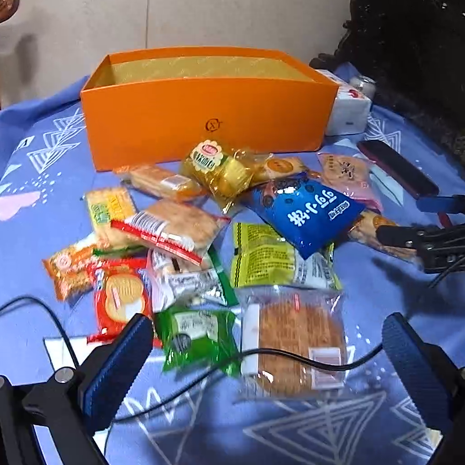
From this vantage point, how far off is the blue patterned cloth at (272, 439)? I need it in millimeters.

159 mm.

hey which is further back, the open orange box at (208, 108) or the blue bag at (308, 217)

The open orange box.

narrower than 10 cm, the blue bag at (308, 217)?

Yes.

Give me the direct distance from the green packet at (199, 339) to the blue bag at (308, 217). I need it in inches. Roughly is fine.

6 in.

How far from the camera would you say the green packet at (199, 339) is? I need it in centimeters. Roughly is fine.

17 cm.

